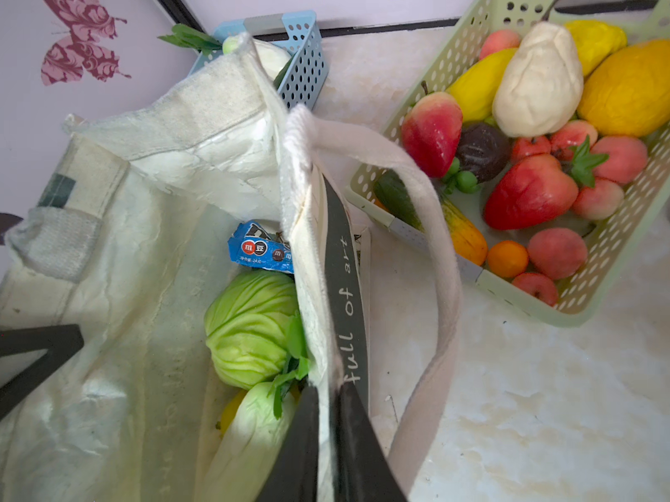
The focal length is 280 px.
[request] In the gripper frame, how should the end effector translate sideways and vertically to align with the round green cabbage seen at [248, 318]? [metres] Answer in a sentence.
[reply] The alignment correction needed for the round green cabbage seen at [248, 318] in the gripper's own frame is 0.062 metres left and 0.071 metres down.
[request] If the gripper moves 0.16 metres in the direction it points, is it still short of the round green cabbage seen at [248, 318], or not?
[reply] Nope
